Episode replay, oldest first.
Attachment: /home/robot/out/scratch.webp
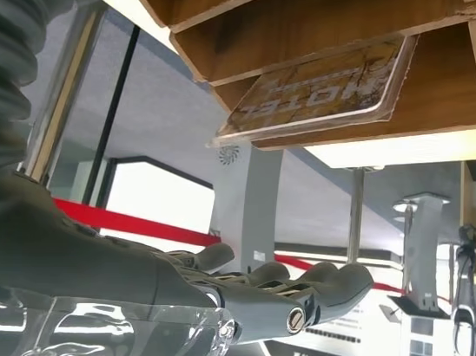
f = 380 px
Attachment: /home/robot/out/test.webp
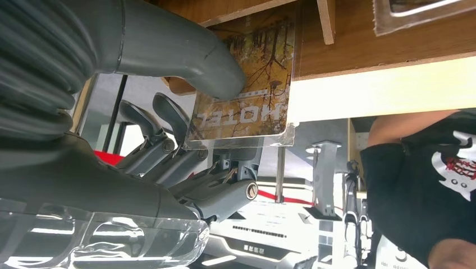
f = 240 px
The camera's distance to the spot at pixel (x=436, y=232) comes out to 62.6 centimetres.
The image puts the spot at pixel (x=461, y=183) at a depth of 62.5 centimetres.
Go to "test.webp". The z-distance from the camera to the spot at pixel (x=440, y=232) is 61.9 centimetres.
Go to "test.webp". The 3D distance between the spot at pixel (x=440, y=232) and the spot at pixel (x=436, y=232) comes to 1.0 centimetres.
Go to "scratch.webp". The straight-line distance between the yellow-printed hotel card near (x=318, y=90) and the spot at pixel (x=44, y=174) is 76.2 centimetres.
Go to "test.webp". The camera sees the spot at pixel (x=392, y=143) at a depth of 75.6 centimetres.
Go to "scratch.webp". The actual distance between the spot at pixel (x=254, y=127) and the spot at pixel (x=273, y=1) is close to 6.2 centimetres.
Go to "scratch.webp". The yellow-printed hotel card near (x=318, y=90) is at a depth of 10.4 centimetres.
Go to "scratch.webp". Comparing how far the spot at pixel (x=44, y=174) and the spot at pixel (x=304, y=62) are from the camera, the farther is the spot at pixel (x=44, y=174).
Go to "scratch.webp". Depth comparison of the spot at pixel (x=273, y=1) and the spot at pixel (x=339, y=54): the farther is the spot at pixel (x=273, y=1).
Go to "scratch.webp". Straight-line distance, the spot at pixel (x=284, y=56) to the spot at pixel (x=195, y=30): 4.1 centimetres.
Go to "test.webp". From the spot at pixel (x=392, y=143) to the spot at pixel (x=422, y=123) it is 10.3 centimetres.
